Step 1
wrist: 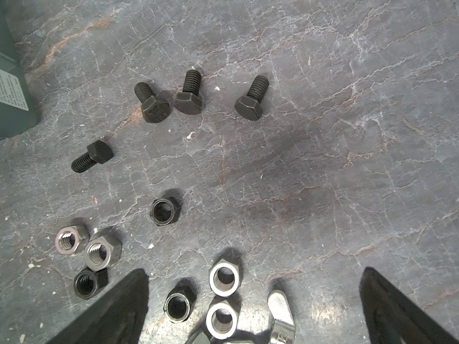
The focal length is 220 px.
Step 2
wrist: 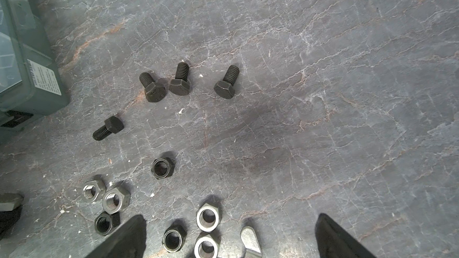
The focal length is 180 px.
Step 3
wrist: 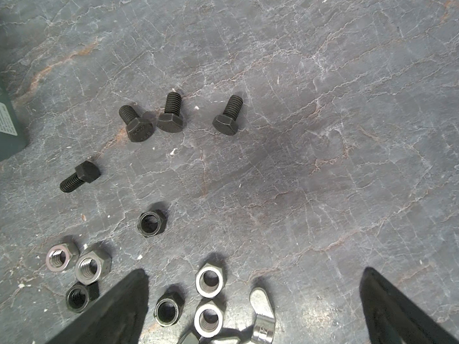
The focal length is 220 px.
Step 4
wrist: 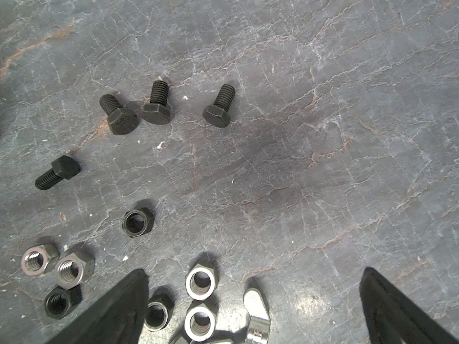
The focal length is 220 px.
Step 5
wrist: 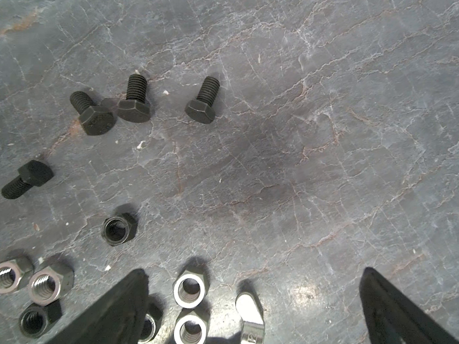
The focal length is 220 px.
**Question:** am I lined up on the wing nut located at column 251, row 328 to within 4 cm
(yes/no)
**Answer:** No

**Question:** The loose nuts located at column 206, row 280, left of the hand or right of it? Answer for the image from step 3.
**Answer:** For the loose nuts located at column 206, row 280, it's left.

